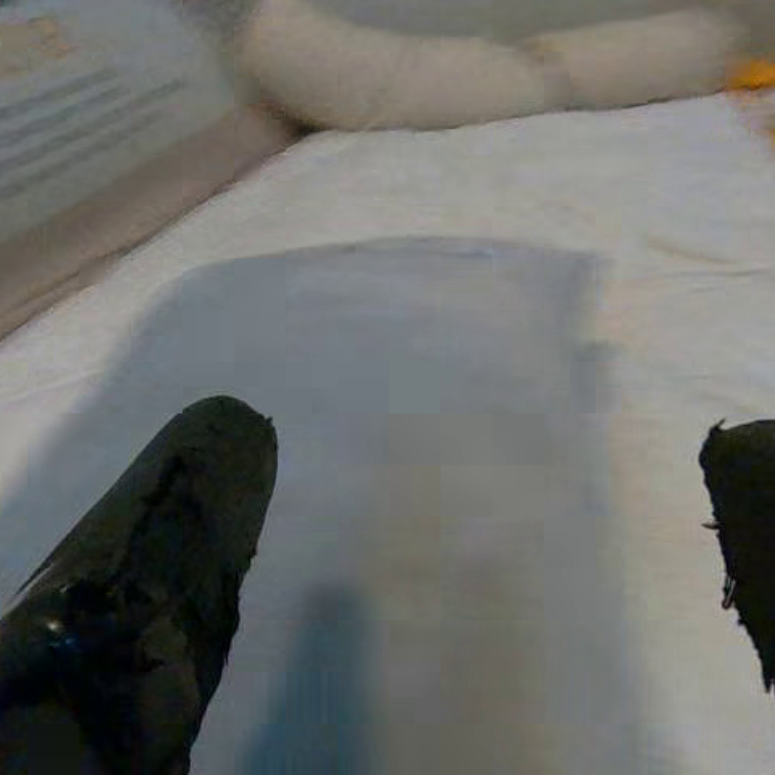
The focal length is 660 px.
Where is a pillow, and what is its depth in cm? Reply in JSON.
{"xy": [338, 73], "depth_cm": 98.4}
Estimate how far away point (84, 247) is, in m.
0.697
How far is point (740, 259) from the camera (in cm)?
53.8
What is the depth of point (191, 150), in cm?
85.3
